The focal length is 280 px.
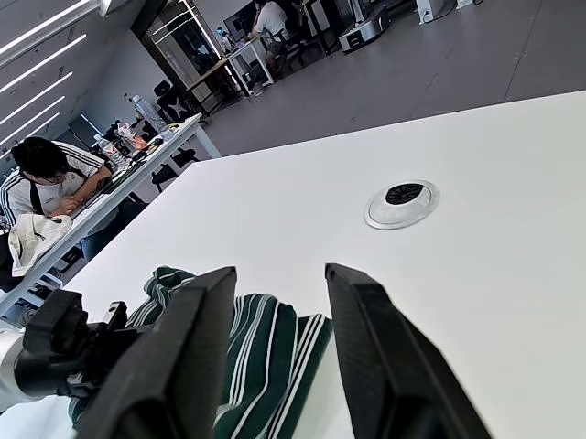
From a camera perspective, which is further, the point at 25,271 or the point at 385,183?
the point at 25,271

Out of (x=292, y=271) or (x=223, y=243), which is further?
(x=223, y=243)

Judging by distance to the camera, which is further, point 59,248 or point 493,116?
point 59,248

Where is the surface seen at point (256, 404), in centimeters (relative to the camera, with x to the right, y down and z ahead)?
(-2.4, 11.5, 19.3)

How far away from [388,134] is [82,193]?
1.487 m

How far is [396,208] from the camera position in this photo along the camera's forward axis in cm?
28.7

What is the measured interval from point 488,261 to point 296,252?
182 mm

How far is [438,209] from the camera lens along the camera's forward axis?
0.259 metres

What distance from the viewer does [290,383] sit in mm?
197

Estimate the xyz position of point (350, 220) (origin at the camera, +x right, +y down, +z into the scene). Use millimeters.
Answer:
(67, -20, 313)

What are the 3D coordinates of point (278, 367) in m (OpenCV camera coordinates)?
(-0.009, 0.095, 0.206)

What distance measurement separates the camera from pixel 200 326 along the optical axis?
0.218 feet

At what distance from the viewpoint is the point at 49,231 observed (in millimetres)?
1115

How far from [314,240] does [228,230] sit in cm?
18.1

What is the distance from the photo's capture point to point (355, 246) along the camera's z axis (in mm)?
283

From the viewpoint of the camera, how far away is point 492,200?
237mm

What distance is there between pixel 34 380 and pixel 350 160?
43.1cm

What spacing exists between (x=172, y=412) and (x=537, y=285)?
0.734 feet

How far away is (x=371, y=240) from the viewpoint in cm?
27.8

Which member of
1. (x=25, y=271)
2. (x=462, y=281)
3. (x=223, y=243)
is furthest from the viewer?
(x=25, y=271)

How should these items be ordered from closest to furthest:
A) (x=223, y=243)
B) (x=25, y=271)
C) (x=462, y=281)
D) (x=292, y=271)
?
(x=462, y=281) < (x=292, y=271) < (x=223, y=243) < (x=25, y=271)

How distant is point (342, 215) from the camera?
32.6 cm

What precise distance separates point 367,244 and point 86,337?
0.283 meters
